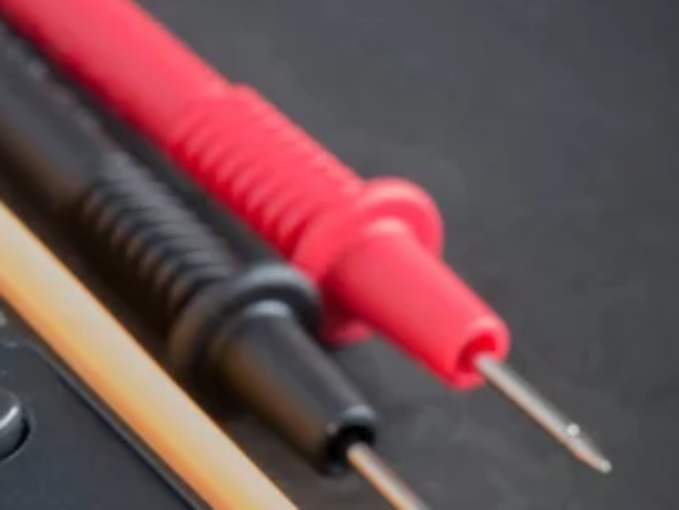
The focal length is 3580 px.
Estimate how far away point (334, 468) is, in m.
0.28
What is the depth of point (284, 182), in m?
0.30
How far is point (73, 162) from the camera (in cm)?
30.4
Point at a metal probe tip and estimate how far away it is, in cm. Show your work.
Position in the image: (543, 414)
Edge pixels: (478, 359), (610, 468)
Span in the image = √((610 − 478)² + (468 − 359)²) = 171 px
True span ≈ 1.4 cm
Depth = focal length × true span ÷ span in the image = 3580 × 1.4 ÷ 171 = 29.3 cm
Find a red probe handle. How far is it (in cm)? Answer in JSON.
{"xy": [165, 83], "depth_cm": 31.1}
